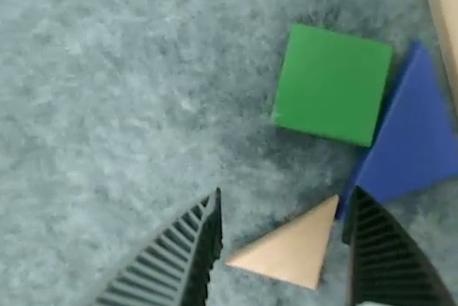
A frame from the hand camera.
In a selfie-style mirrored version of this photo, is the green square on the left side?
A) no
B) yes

B) yes

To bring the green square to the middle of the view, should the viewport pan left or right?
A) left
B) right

B) right

